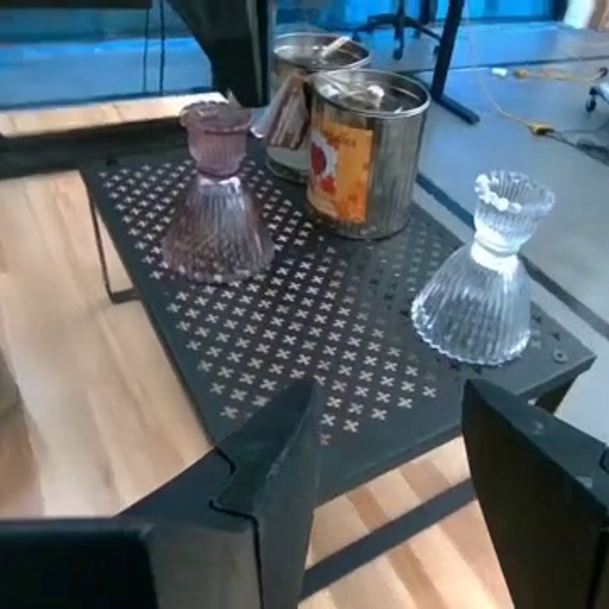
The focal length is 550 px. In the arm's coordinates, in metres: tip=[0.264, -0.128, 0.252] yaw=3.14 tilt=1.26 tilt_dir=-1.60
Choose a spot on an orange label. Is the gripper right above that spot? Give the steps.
Orange label: pixel (340, 142)
Going straight down, the gripper lands: below the image
Error right in the image: about -0.010 m
Error up in the image: about 0.250 m
Image right, in the arm's axes = (cos(yaw), sin(yaw)) = (cos(3.14), sin(3.14)) = (-1.000, 0.002)
Image up, in the arm's axes = (-sin(yaw), cos(yaw)) = (-0.002, -1.000)
Move = error right * image right + error up * image up = -0.010 * (-1.000, 0.002) + 0.250 * (-0.002, -1.000) = (0.009, -0.250) m
New position = tip + move = (0.264, -0.128) + (0.009, -0.250) = (0.273, -0.378) m
Length of the move = sqrt(0.009^2 + (-0.250)^2) = 0.250 m
Lined up (within 0.02 m)? 0.250 >= 0.02, so no
